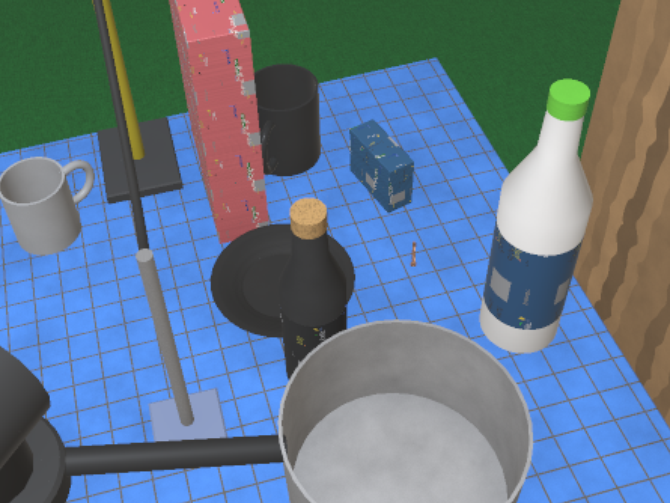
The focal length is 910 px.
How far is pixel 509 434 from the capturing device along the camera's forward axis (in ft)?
2.617

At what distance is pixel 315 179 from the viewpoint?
1075mm

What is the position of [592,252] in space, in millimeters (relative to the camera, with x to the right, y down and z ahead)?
(418, 0, 1533)

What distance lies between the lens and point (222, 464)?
0.720 meters

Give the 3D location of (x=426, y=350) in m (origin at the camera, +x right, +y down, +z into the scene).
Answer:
(0.081, 0.087, 0.826)

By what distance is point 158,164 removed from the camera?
1.075 meters

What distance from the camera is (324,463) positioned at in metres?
0.840

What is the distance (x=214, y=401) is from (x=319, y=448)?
0.109 m

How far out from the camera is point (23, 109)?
2.380 meters

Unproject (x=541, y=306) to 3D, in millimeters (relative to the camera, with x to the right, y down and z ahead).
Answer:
(188, 50, 860)

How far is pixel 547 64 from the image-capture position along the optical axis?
2455mm

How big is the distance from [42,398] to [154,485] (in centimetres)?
14.6

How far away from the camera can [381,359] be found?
2.764 ft

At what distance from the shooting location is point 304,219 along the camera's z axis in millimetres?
725
